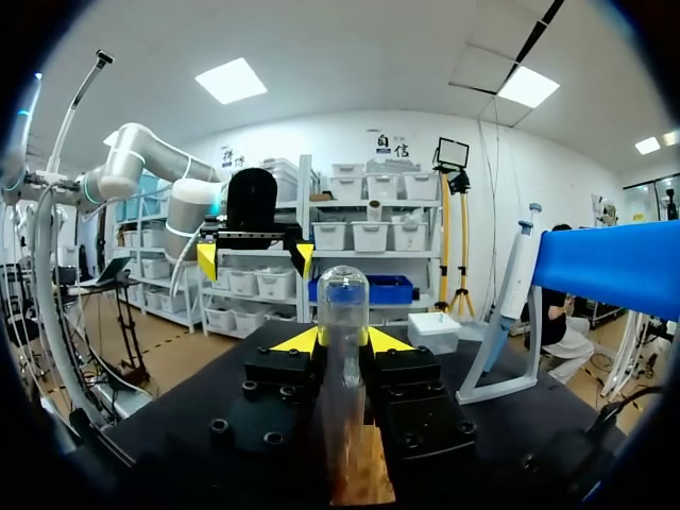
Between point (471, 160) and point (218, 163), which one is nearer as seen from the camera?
point (471, 160)

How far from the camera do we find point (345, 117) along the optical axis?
2364mm

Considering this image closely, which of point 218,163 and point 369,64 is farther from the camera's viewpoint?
point 218,163

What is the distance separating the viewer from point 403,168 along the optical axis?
2.259 meters

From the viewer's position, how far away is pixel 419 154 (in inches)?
88.99

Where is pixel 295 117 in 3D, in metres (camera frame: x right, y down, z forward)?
(-0.613, -1.645, 2.440)

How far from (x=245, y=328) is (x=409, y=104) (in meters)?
3.003

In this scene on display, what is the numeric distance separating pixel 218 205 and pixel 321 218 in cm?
185.2

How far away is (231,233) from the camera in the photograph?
25.5 centimetres

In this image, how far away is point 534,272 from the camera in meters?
0.198

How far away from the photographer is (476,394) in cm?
25.4

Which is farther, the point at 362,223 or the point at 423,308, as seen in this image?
the point at 423,308

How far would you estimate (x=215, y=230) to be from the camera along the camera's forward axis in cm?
23.6

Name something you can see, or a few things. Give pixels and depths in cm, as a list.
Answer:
- tube [342, 319]: 9.8 cm

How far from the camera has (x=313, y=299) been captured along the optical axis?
5.926 ft

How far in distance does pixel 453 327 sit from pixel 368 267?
1889 millimetres

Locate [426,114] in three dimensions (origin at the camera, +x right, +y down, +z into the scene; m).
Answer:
(0.995, -1.624, 2.243)

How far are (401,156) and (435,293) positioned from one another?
1509 millimetres
